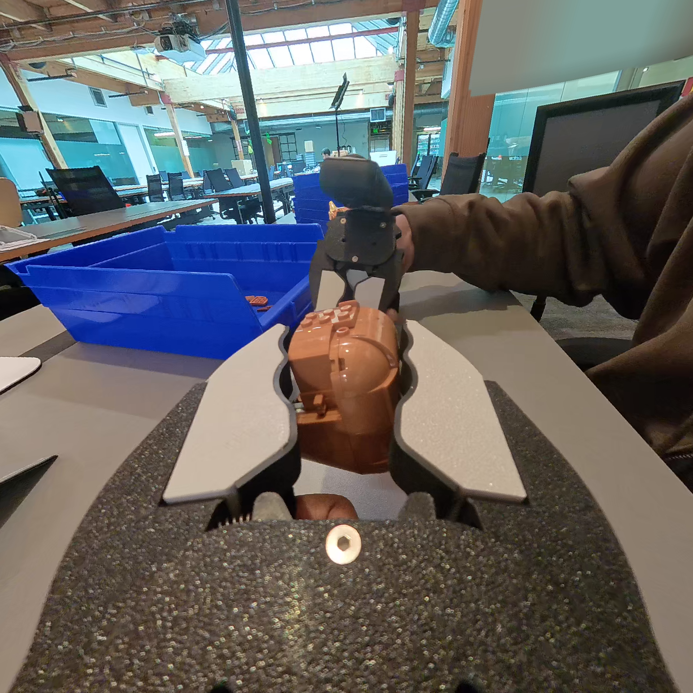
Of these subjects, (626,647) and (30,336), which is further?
(30,336)

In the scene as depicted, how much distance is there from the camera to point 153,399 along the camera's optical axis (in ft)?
0.880

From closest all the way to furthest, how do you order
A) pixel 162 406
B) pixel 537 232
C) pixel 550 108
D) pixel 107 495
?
pixel 107 495 → pixel 162 406 → pixel 537 232 → pixel 550 108

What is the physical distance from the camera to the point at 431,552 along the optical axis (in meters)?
0.049

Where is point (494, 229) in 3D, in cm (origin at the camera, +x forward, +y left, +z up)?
(36.1, -18.4, 14.5)

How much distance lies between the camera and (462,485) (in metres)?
0.062

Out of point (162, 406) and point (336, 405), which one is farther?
point (162, 406)

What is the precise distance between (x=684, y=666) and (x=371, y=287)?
270 millimetres

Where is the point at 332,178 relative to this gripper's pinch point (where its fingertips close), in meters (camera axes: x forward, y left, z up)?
(0.066, 0.009, 0.112)

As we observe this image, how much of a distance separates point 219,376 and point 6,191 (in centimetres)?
216.8

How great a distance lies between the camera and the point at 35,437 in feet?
0.774

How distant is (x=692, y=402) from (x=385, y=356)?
241 mm

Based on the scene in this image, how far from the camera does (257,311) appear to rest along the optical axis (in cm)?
40.8

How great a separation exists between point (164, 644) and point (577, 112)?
39.48 inches

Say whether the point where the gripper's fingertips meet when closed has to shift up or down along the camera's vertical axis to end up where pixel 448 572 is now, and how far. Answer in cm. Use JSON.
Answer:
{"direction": "down", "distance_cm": 4.6}

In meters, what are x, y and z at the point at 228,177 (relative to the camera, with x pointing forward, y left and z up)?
(4.612, 1.875, 2.677)

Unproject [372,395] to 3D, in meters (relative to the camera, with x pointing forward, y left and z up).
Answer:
(0.102, -0.009, -0.017)

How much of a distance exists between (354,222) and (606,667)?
30.1cm

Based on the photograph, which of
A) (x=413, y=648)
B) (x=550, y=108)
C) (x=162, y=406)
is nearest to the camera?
(x=413, y=648)

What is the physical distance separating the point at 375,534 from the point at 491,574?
1.9cm

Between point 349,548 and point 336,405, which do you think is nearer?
point 349,548

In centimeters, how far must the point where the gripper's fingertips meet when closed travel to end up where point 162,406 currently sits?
20.9

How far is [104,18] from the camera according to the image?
431.5cm

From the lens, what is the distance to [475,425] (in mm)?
76

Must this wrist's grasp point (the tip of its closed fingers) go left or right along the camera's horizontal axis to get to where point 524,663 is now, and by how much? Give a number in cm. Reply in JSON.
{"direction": "right", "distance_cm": 2.4}

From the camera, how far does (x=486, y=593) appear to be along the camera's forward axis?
0.044 metres

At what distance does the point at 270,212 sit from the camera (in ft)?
4.950
